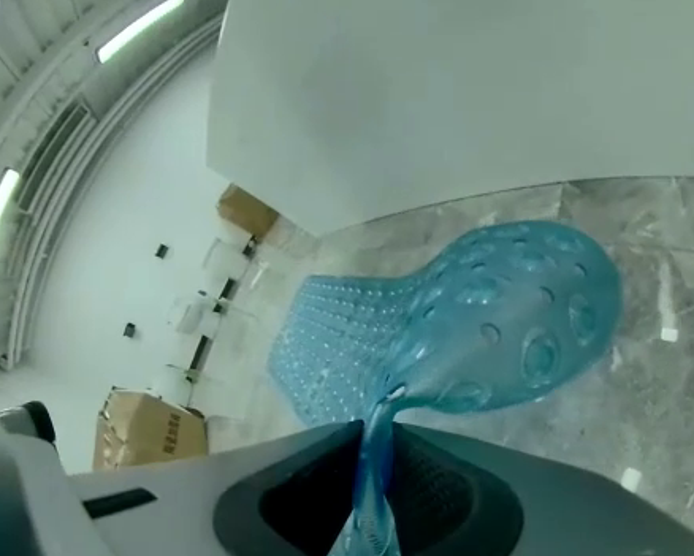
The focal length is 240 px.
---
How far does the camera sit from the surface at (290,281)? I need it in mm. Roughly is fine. 1079 mm
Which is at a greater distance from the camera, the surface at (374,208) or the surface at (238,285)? the surface at (238,285)
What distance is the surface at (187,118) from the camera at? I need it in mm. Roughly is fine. 2836 mm
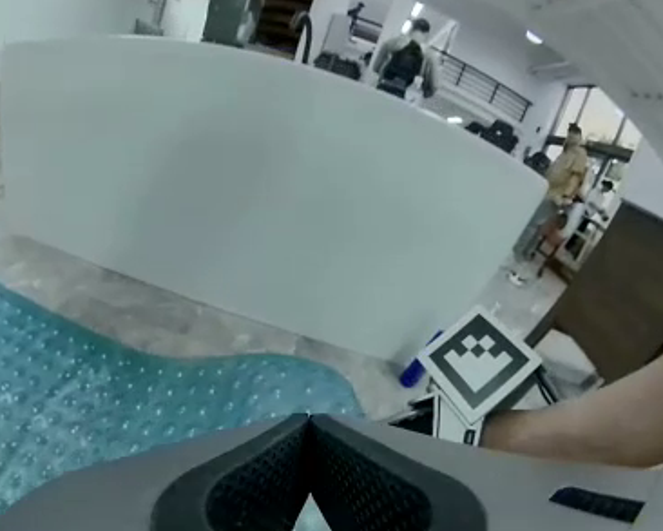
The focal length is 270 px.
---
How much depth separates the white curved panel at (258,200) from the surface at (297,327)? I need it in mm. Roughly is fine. 130 mm
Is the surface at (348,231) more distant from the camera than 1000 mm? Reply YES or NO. NO
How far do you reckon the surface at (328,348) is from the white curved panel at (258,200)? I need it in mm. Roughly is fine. 385 mm
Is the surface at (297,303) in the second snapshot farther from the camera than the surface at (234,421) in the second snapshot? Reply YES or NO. YES
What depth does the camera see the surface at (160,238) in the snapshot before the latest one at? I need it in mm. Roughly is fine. 2868 mm
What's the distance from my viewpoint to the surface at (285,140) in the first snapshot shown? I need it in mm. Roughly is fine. 569 mm
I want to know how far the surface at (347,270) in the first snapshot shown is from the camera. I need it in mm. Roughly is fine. 706 mm
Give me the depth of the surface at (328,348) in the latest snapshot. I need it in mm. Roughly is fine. 655 mm
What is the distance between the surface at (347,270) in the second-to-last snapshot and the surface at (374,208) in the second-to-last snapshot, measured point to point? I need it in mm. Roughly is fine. 192 mm
